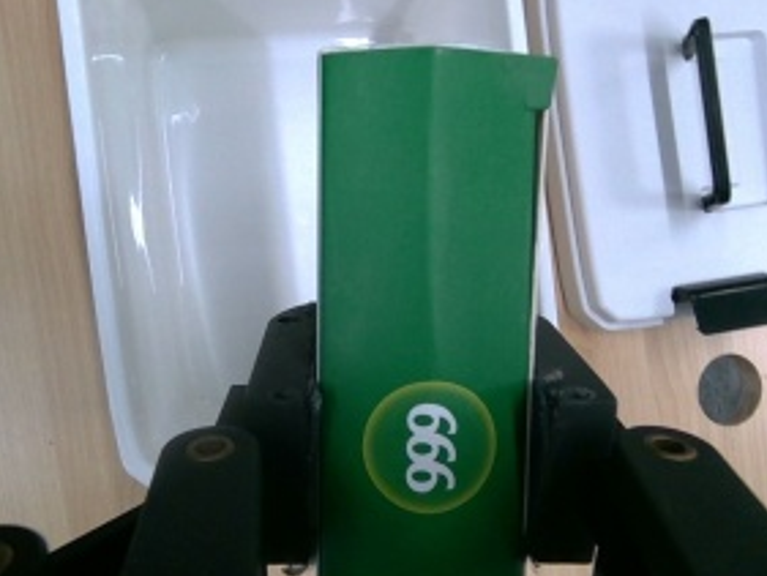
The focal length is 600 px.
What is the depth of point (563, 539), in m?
0.081
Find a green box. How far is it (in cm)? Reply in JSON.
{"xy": [432, 110], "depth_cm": 7.4}
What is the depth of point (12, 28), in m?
0.327
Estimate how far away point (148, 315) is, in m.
0.340
